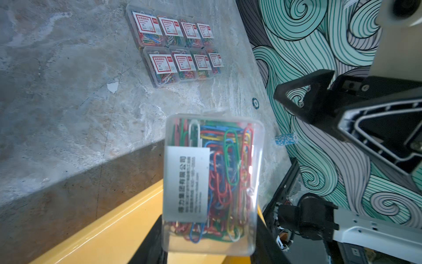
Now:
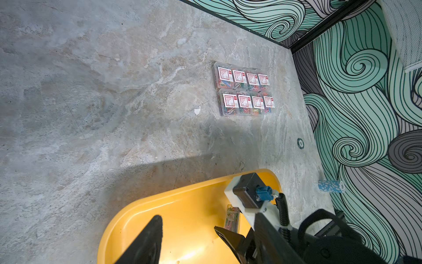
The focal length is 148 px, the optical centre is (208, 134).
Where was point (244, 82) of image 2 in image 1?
[180, 36]
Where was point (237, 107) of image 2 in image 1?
[175, 72]
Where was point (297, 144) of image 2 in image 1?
[253, 104]
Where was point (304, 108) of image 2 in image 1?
[255, 63]
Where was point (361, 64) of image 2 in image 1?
[304, 5]
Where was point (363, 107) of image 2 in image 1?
[308, 54]
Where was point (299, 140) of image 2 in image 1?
[254, 100]
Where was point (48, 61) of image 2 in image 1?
out of view
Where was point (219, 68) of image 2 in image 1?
[136, 14]
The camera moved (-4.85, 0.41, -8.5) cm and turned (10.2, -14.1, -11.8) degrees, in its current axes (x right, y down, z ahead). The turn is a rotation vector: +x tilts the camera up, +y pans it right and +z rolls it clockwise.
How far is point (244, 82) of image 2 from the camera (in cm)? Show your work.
Match in image 1: (180, 36)
Lens distortion: small, but non-square pixels can throw off triangulation
Estimated depth ≈ 43.4 cm
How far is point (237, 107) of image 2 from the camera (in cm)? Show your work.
Match in image 1: (175, 72)
Lens distortion: small
Without the rotation = (175, 72) rotated by (-10.2, 14.1, 11.8) degrees = (222, 100)
Disparity in x = 222 - 237 = -15 px
Pixels from centre = 222 - 208 = 14 px
Depth = (focal length * move right - pixels from centre * move ahead) / disparity = (148 * (-4.85) - 14 * (-8.5)) / (-15) = (-717.8 - (-119)) / (-15) = -598.8 / (-15) = 39.9 cm
